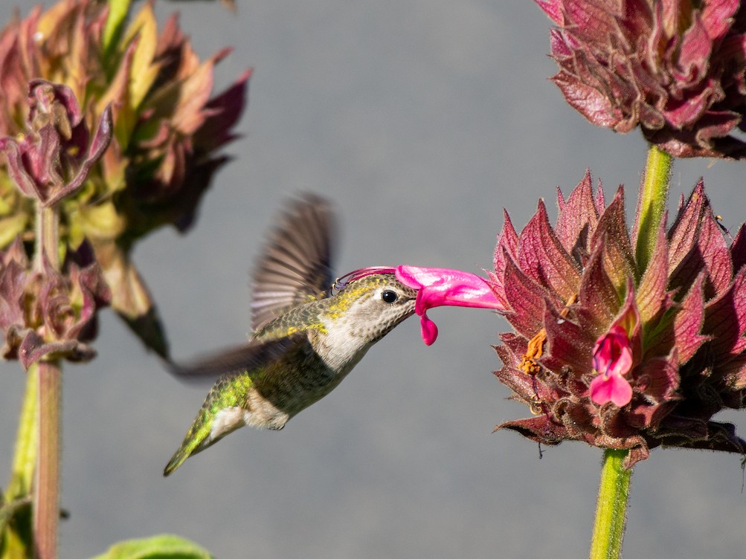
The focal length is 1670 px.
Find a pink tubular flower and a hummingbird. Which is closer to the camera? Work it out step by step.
Pink tubular flower: pixel (436, 291), depth ≈ 42.7 cm
Hummingbird: pixel (293, 331), depth ≈ 50.2 cm
Depths: 42.7 < 50.2
Answer: pink tubular flower
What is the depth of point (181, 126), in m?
0.53
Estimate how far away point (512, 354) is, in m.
0.38
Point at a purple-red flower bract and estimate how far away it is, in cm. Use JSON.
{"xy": [632, 326], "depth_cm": 35.9}
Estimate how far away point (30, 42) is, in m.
0.51
